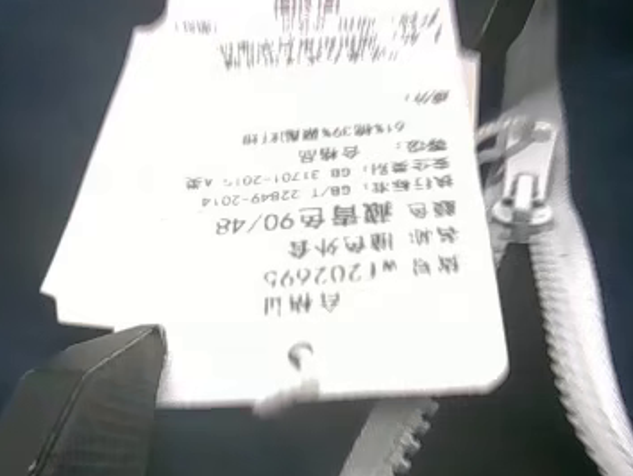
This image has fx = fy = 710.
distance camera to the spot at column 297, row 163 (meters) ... 0.121
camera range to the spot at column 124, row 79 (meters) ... 0.137
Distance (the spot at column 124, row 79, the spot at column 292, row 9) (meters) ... 0.036
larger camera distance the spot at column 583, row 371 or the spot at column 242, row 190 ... spot at column 242, row 190
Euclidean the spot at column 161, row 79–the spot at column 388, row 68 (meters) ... 0.043
